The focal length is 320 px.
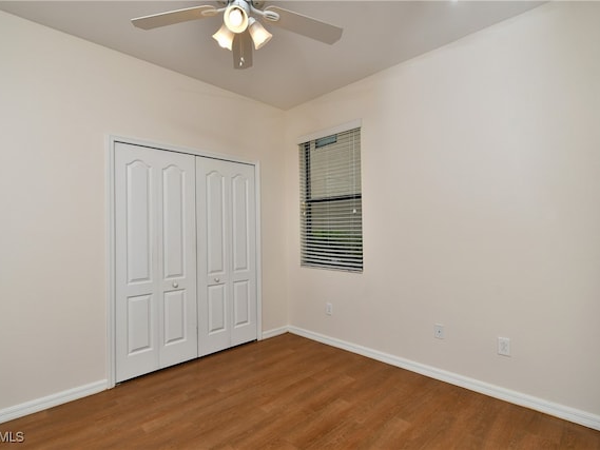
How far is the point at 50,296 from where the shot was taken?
7.51 ft

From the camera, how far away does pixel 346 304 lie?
342 centimetres

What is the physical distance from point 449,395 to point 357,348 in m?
1.00

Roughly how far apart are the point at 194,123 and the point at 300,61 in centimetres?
120

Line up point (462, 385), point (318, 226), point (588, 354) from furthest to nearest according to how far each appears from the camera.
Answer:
point (318, 226), point (462, 385), point (588, 354)

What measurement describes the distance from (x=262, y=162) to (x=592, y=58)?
2919 mm

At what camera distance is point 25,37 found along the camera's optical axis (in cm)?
221

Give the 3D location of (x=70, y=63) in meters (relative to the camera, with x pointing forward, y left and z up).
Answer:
(2.40, 1.80, 1.26)

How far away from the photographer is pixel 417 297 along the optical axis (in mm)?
2892

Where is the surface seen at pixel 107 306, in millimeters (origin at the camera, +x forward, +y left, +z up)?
(2555, 1602, -673)

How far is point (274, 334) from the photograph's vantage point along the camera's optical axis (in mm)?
3858

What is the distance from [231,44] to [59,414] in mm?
2787

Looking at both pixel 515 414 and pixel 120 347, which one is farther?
pixel 120 347

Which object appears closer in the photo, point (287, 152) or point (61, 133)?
point (61, 133)

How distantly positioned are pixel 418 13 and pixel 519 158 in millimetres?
1281

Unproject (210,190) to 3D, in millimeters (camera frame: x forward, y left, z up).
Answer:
(3291, 950, 366)

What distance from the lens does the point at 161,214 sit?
2903 millimetres

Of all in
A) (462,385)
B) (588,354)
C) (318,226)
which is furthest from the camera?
(318,226)

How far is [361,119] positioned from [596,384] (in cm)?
274

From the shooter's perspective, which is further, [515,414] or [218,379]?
[218,379]

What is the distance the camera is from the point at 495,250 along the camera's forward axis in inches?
97.1

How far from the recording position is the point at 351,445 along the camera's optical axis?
74.3 inches

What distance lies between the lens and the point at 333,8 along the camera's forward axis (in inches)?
87.1
